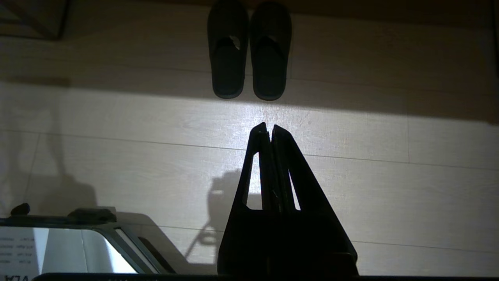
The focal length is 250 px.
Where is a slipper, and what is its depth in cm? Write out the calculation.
Position in the image: (227, 18)
Endpoints: (209, 49), (246, 49)
Span in pixels = 246 - 209 = 37 px
Actual span: about 9.6 cm
Distance = focal length * actual span / span in pixels = 250 * 9.6 / 37 = 64.9 cm
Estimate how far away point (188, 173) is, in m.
0.609
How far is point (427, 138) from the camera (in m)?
0.631
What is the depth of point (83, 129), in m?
0.622
